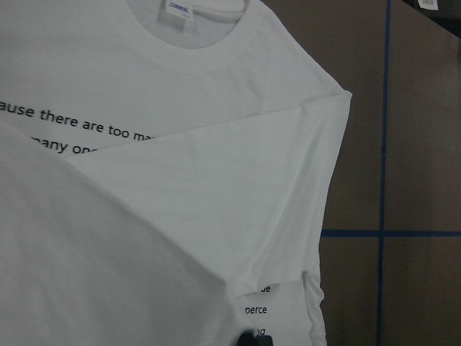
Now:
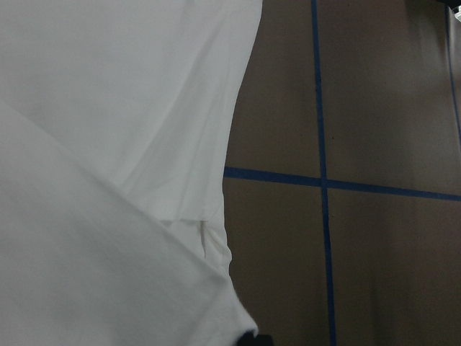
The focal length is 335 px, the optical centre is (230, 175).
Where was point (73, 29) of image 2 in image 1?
[206, 142]
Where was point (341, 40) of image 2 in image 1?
[384, 109]
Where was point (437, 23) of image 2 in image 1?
out of view
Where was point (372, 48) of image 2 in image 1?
[408, 112]
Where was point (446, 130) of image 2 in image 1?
out of view
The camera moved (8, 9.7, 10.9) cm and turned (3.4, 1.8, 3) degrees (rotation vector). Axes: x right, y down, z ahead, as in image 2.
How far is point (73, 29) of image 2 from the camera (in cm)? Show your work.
In image 1: (206, 142)
Lens distortion: small
Corrected for the turn = (206, 142) rotated by (-3.4, -1.8, -3) degrees = (194, 163)
Disparity in y = 163 - 29 = 134 px
Pixels from centre = 163 - 175 = -12 px
Depth = (focal length × move down - pixels from centre × move ahead) / disparity = (335 × 9.7 - (-12) × 10.9) / 134 = (3249.5 - (-130.8)) / 134 = 3380.3 / 134 = 25.2 cm
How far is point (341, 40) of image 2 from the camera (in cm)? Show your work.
In image 1: (384, 109)
Lens distortion: small
Corrected for the turn = (384, 109) rotated by (-3.4, -1.8, -3) degrees = (367, 123)
Disparity in y = 123 - 40 = 83 px
Pixels from centre = 123 - 175 = -52 px
Depth = (focal length × move down - pixels from centre × move ahead) / disparity = (335 × 9.7 - (-52) × 10.9) / 83 = (3249.5 - (-566.8)) / 83 = 3816.3 / 83 = 46.0 cm
